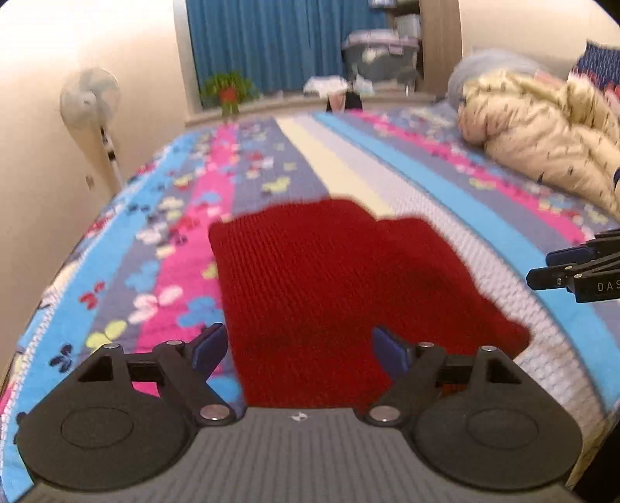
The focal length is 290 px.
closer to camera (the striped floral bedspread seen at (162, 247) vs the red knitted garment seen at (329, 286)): The red knitted garment.
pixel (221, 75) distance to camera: 73.5 inches.
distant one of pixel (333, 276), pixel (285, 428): Pixel (333, 276).
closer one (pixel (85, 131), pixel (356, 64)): Pixel (85, 131).
